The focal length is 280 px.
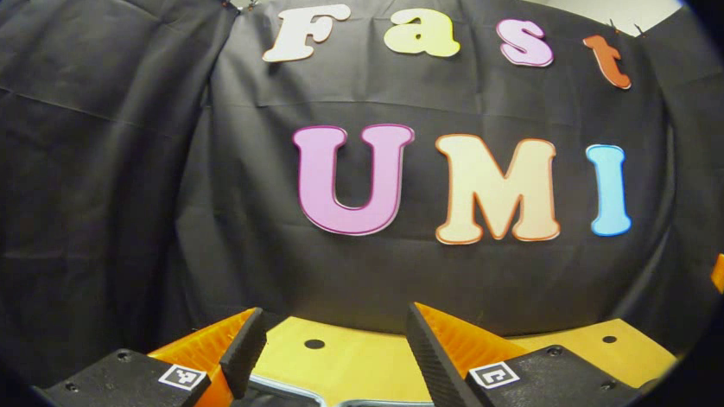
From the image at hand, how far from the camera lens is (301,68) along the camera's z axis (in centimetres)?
70.2

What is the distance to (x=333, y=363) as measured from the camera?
50.7cm

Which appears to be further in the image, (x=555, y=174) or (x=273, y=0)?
(x=273, y=0)

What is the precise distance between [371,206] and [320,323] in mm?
396

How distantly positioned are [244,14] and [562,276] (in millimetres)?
1448

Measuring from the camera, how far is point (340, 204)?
66.4cm

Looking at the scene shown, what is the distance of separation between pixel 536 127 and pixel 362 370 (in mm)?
769

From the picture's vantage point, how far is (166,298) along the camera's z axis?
2.120ft

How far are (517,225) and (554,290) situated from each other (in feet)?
0.788

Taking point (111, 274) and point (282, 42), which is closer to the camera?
point (111, 274)

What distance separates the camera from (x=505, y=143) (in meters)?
0.606

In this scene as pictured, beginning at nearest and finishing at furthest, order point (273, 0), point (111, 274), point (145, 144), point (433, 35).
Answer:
point (111, 274)
point (145, 144)
point (433, 35)
point (273, 0)

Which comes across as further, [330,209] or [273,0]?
[273,0]

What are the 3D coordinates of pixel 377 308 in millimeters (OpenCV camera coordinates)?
(45, 301, 657)

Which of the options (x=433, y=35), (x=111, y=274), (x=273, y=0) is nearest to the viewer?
(x=111, y=274)

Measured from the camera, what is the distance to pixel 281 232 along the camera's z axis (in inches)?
27.48

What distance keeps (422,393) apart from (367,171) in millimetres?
567

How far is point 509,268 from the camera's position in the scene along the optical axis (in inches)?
23.23

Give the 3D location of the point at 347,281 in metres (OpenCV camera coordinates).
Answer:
(-0.033, 0.222, 0.669)

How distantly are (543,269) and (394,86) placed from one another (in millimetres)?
653

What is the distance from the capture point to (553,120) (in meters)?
0.587

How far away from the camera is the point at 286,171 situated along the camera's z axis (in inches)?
27.25

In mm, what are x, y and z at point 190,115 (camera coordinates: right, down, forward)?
(-527, -307, 697)
